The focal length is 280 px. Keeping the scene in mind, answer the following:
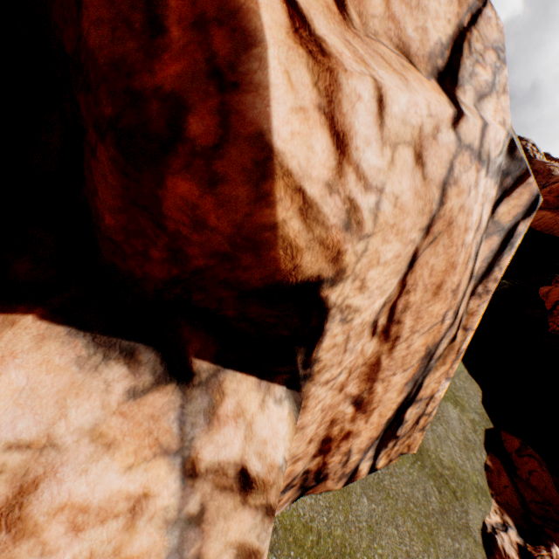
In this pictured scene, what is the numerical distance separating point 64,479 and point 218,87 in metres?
2.51

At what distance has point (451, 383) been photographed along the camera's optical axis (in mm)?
12164

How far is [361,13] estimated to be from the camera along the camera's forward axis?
2744 mm

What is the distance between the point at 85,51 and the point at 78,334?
1.88m

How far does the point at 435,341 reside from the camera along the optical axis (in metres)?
5.37

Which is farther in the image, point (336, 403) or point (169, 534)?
point (336, 403)

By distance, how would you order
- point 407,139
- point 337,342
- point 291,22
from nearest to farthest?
point 291,22
point 407,139
point 337,342

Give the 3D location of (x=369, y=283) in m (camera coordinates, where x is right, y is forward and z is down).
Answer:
(0.93, 2.89, 0.04)

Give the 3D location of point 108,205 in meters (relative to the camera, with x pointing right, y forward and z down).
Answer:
(-1.16, 1.90, -0.50)

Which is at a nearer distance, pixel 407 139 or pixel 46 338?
pixel 46 338

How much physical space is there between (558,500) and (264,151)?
1562cm

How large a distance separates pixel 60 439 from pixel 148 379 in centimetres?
58

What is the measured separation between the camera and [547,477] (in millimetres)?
10445

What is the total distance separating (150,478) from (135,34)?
111 inches

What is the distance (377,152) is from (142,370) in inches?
100

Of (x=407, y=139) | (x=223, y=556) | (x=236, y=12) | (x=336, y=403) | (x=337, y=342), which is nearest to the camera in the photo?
(x=236, y=12)

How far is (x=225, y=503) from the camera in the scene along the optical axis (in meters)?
2.12

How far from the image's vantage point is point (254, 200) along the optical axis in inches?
70.0

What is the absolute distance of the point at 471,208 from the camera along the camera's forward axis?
13.3ft

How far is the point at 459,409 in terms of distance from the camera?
1134cm

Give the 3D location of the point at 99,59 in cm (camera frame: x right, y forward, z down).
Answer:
(-108, 167, -131)

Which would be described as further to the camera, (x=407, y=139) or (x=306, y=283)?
(x=407, y=139)

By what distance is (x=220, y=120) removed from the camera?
5.48ft
